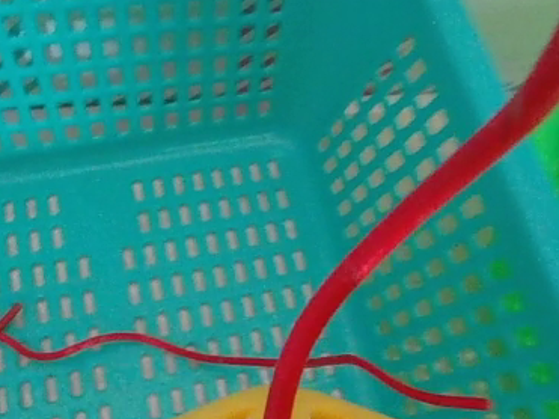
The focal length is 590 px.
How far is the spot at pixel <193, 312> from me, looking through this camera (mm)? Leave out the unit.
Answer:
242
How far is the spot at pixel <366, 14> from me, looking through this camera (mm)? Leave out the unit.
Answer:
212
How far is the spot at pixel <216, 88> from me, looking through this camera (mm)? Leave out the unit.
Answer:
254
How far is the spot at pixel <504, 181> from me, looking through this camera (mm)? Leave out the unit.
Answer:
171
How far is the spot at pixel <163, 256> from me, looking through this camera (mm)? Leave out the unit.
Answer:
249
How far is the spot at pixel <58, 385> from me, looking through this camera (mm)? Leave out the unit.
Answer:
223
